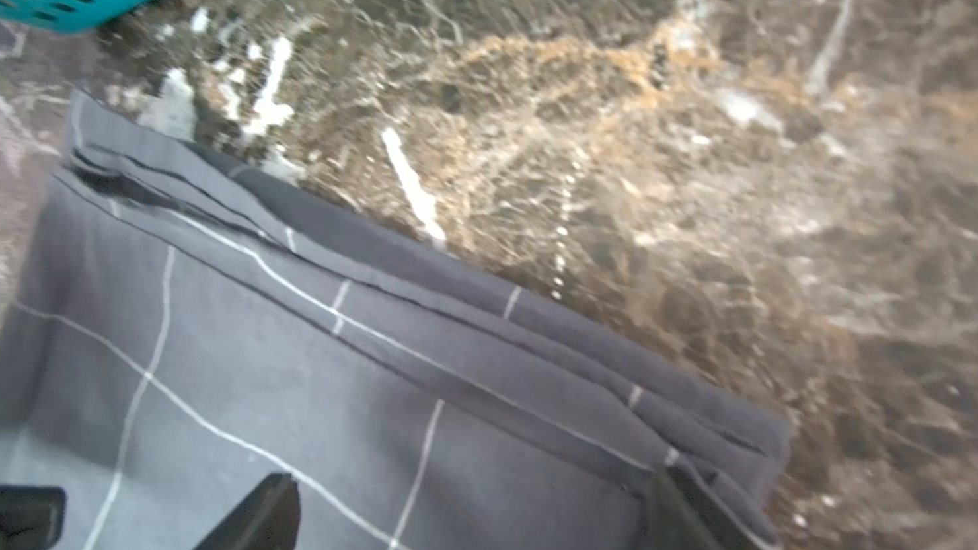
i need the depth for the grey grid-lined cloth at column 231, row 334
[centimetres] Roughly 14.7 centimetres
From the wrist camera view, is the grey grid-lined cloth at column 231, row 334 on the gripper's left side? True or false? True
